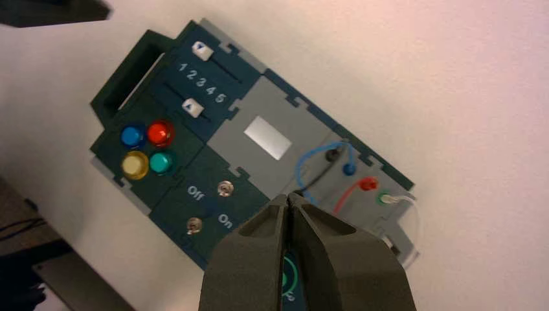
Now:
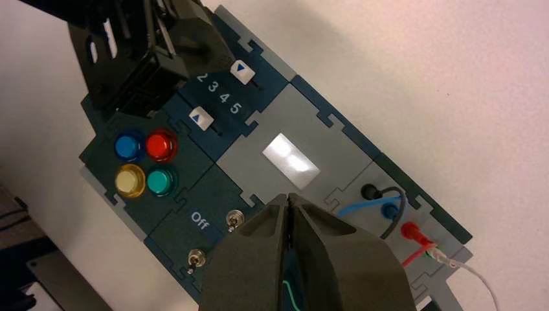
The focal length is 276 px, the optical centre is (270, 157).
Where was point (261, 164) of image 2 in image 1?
[244, 141]
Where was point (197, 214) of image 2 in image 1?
[193, 188]
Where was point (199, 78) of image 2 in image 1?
[189, 76]
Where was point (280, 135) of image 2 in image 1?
[258, 117]
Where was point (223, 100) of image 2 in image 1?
[210, 92]
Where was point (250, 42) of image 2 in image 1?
[229, 45]
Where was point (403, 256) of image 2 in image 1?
[362, 205]
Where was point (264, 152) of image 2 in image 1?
[245, 131]
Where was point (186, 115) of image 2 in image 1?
[179, 106]
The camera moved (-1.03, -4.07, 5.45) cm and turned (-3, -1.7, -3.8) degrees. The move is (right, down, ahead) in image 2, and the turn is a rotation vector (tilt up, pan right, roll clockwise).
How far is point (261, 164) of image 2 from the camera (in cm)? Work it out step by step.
Same point in image 1: (244, 141)
Lens distortion: small
Without the rotation = (244, 141) rotated by (3, 1.7, 3.8) degrees = (254, 125)
Shift in y = 125 - 164 = -39 px
Pixels from centre = 125 - 157 = -32 px
Depth = (focal length × move down - pixels from centre × move ahead) / shift = (276 × (-4.07) - (-32) × 5.45) / (-39) = (-1123.32 - (-174.4)) / (-39) = -948.92 / (-39) = 24.3 cm
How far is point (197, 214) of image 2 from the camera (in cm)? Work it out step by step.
Same point in image 1: (193, 188)
Lens distortion: small
Without the rotation = (193, 188) rotated by (3, 1.7, 3.8) degrees = (201, 168)
Shift in y = 168 - 214 = -46 px
Pixels from centre = 168 - 157 = 11 px
Depth = (focal length × move down - pixels from centre × move ahead) / shift = (276 × (-4.07) - 11 × 5.45) / (-46) = (-1123.32 - 59.95) / (-46) = -1183.27 / (-46) = 25.7 cm
